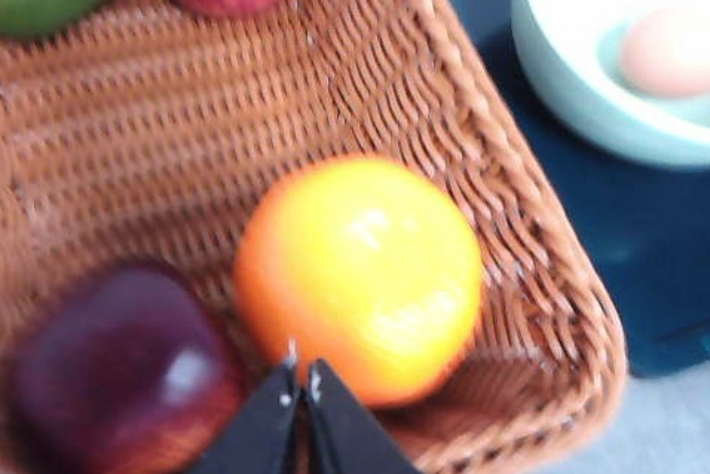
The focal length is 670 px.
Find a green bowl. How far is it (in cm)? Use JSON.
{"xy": [646, 12], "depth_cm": 32.2}
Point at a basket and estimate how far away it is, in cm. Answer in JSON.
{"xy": [171, 159], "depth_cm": 26.5}
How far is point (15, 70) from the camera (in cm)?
27.2
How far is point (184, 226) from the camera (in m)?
0.255
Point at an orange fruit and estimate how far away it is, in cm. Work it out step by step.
Location: (357, 277)
Endpoints: (249, 218), (474, 329)
Apparent span = √((474 - 249)² + (329 - 218)²) = 251 px
Real span ≈ 7.6 cm
Depth = focal length × real span / apparent span = 670 × 7.6 / 251 = 20.3 cm
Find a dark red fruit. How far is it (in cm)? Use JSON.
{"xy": [122, 376], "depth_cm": 17.2}
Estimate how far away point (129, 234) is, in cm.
25.1
